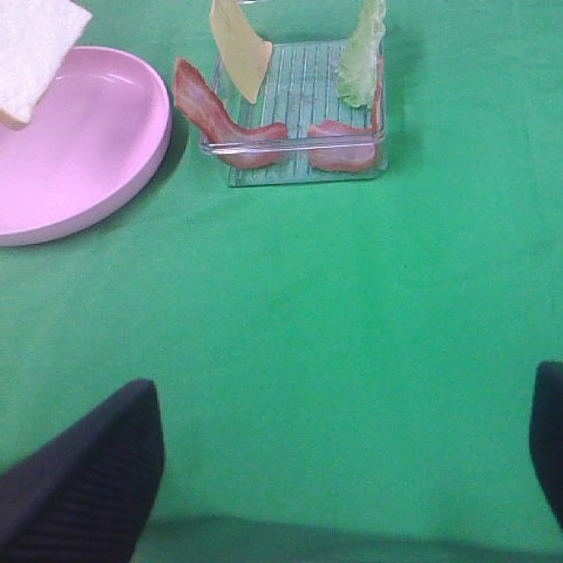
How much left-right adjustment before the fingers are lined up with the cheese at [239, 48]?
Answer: left: 70 millimeters
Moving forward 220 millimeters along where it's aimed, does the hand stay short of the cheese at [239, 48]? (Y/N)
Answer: Y
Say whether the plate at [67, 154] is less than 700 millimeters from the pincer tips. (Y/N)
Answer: Y
